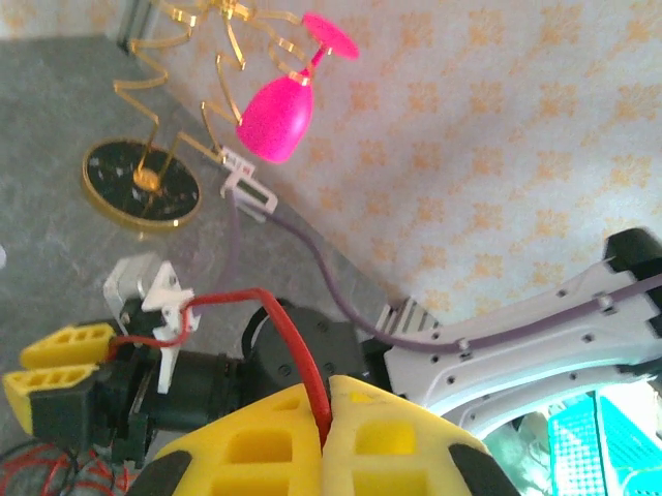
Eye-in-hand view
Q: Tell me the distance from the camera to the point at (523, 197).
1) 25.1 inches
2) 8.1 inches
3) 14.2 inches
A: 1
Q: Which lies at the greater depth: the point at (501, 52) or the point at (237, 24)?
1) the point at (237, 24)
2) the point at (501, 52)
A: 1
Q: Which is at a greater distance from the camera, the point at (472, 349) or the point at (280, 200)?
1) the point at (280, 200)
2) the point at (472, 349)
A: 1
